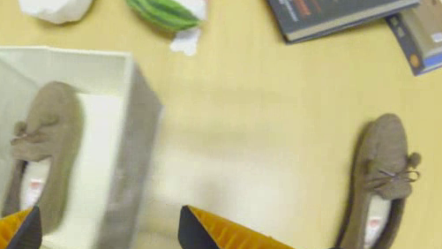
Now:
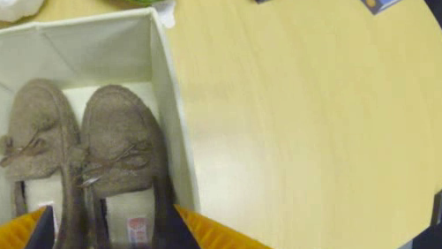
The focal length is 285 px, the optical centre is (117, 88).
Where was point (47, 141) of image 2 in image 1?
[46, 134]
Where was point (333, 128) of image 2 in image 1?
[312, 189]
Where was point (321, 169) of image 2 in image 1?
[281, 226]
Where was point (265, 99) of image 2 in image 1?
[252, 143]
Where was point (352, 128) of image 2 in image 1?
[334, 194]
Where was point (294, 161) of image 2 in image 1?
[256, 209]
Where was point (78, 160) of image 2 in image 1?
[61, 157]
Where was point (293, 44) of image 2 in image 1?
[306, 94]
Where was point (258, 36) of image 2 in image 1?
[271, 79]
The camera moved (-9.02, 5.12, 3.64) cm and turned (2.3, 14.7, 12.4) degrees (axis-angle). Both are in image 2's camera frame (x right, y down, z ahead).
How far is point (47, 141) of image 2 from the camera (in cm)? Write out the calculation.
Same point in image 1: (46, 134)
Lens distortion: too large to triangulate
Estimated depth ~ 29.2 cm
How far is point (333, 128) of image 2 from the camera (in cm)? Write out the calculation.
Same point in image 1: (312, 189)
Lens distortion: too large to triangulate
Estimated depth ~ 29.9 cm
